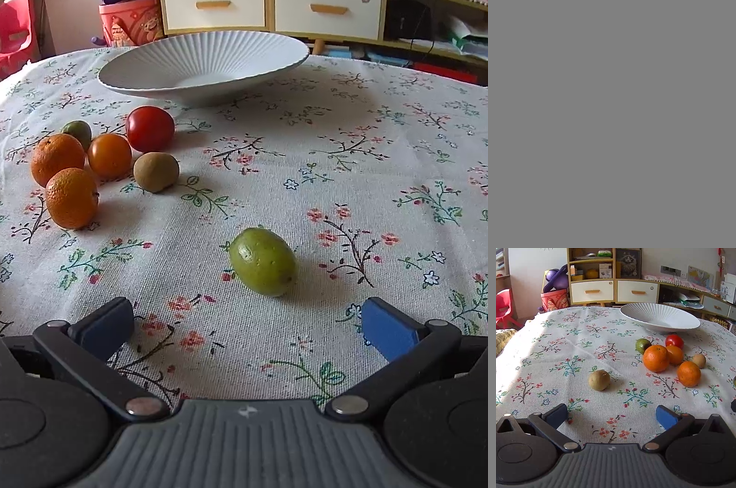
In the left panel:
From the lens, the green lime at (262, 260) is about 0.15 m away.
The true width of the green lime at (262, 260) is 0.03 m.
